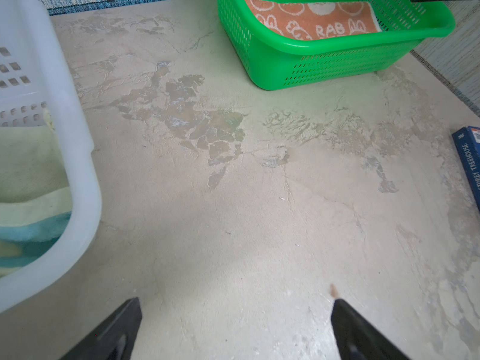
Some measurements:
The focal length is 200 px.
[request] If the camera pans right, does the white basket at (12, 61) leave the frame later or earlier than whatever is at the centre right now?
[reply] earlier
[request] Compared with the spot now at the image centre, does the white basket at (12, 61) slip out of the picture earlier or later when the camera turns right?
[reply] earlier
